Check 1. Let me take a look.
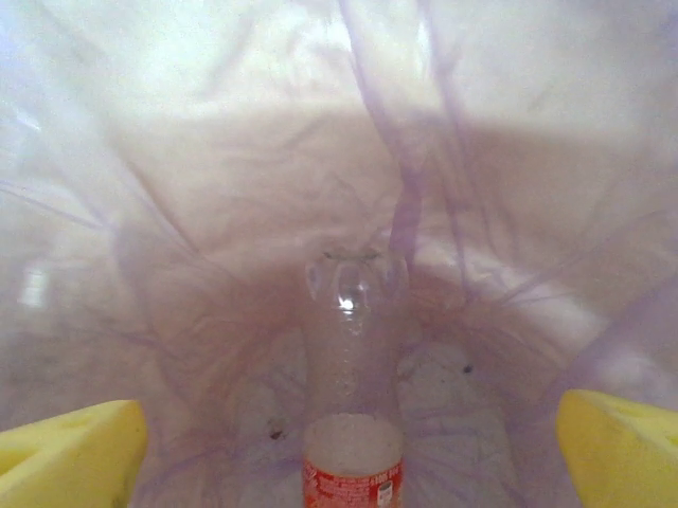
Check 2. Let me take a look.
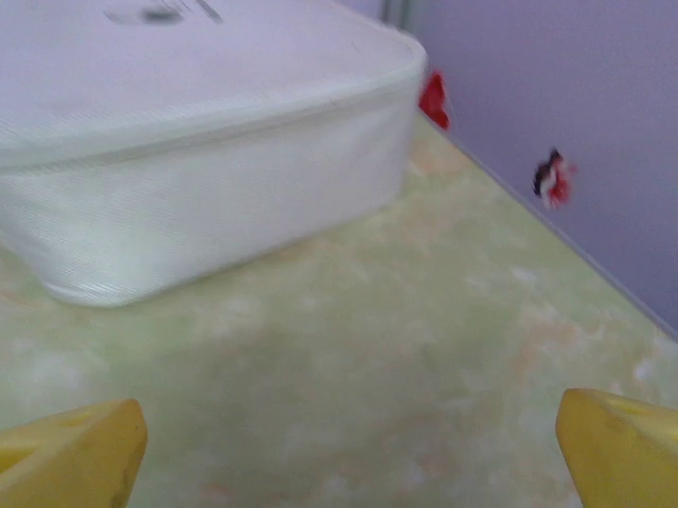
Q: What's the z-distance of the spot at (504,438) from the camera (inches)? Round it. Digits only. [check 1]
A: 12
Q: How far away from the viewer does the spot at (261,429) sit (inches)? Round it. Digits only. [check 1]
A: 13
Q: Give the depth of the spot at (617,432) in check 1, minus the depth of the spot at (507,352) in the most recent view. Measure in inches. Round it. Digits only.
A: -5
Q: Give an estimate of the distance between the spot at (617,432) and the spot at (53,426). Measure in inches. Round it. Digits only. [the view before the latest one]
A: 4
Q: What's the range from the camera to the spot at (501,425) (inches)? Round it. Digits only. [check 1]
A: 13
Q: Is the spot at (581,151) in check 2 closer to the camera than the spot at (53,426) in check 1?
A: No
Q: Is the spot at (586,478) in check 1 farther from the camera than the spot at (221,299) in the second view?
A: No
